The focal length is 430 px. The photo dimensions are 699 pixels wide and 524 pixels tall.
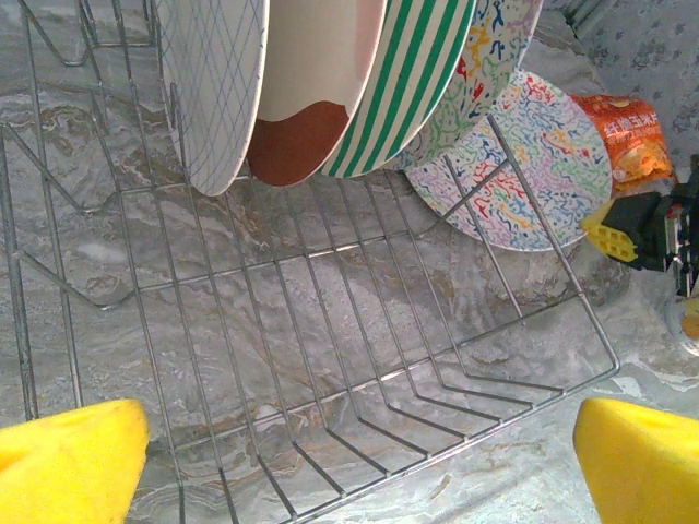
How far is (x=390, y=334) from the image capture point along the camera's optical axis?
37.5 centimetres

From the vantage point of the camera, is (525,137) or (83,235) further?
(525,137)

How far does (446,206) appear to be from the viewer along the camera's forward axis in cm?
43.5

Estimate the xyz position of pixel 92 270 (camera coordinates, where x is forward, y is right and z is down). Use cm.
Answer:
(32.0, -19.8, 0.6)

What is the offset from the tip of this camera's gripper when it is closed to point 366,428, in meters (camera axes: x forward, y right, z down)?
(0.247, 0.008, 0.097)

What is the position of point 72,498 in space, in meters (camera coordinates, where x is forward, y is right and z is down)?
(0.072, -0.048, 0.040)

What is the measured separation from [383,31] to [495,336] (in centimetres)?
28.1

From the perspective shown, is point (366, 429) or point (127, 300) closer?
point (127, 300)

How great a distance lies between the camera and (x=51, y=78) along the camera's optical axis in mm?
366

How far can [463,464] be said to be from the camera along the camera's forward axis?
0.352 m

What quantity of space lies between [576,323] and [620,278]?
3.86 inches

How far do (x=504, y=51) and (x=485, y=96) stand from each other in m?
0.030

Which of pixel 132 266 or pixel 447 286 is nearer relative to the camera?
pixel 132 266

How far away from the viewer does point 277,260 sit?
363 mm

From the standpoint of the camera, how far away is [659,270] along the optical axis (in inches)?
15.37

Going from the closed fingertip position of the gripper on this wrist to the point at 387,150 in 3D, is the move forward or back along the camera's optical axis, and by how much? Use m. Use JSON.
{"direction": "forward", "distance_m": 0.210}

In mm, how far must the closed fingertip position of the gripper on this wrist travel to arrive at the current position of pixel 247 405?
237

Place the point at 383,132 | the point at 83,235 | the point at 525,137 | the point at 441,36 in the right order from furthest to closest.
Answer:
the point at 525,137 → the point at 83,235 → the point at 383,132 → the point at 441,36

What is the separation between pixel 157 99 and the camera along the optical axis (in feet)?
1.280

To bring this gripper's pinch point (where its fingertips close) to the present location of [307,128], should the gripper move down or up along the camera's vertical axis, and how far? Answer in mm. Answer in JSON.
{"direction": "up", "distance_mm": 124}

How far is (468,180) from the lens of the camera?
1.516 feet

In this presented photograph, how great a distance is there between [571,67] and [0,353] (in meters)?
0.730

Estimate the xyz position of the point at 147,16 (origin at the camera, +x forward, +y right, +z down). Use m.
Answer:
(0.417, -0.203, -0.242)

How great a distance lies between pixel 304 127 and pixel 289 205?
0.111 metres

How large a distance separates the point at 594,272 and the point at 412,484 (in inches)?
12.29

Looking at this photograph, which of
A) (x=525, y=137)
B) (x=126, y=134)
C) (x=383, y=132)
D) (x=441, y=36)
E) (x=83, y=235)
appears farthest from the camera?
(x=525, y=137)

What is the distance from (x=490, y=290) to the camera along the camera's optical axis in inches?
16.72
